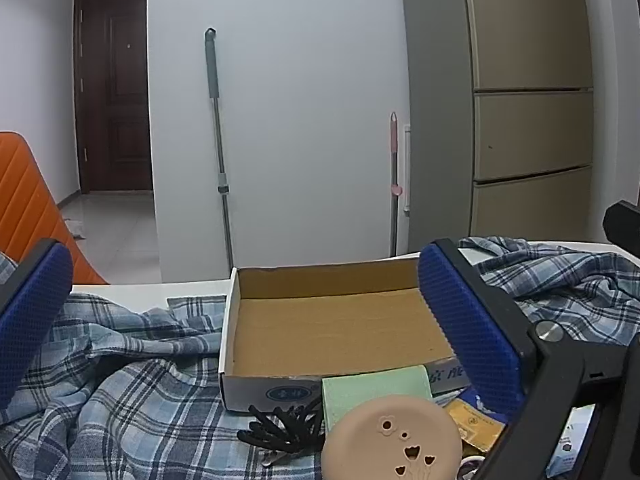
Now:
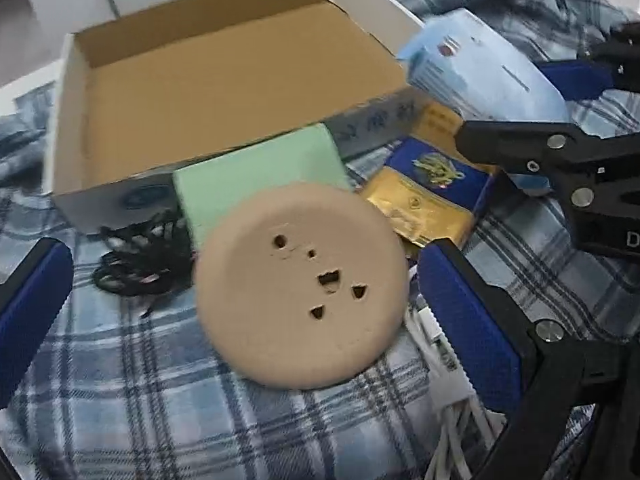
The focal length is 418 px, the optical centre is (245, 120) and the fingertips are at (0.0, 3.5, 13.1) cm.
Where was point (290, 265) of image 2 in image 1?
[390, 440]
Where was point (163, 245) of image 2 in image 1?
[298, 423]
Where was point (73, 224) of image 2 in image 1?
[222, 400]
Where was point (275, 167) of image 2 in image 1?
[389, 386]
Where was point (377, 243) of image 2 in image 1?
[447, 434]
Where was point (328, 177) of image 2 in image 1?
[423, 395]
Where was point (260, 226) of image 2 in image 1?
[377, 414]
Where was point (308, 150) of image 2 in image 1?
[412, 379]
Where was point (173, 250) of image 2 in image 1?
[305, 428]
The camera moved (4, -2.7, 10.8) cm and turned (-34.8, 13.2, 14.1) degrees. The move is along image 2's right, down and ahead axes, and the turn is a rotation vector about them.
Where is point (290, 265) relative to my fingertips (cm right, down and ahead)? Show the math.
In image 1: (390, 440)
Lens distortion: too large to triangulate
Depth ~ 14.7 cm
Right of the camera ~ 1.7 cm
Down from the camera ~ 5.4 cm
Offset = (right, down, depth) - fingertips = (1.7, 5.4, 14.7) - (0.0, 3.5, 13.1) = (1.7, 1.9, 1.6) cm
Between the fingers? no
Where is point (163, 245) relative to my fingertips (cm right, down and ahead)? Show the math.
In image 1: (298, 423)
Lens distortion: too large to triangulate
Depth ~ 18.1 cm
Right of the camera ~ -3.8 cm
Down from the camera ~ 5.7 cm
Offset = (right, down, depth) - fingertips = (-3.8, 5.7, 18.1) - (0.0, 3.5, 13.1) = (-3.8, 2.2, 5.0) cm
Between the fingers? no
